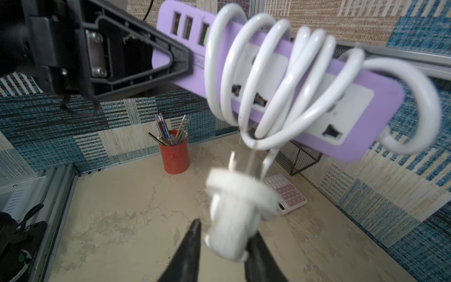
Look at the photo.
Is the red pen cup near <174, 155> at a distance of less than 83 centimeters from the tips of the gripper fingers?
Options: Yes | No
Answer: Yes
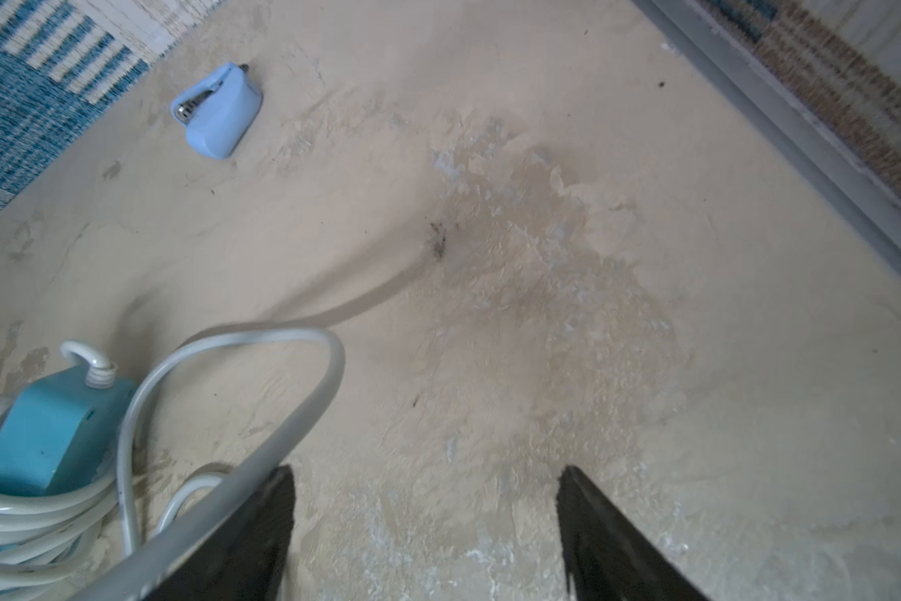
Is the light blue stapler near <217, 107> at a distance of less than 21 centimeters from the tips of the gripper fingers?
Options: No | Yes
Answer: No
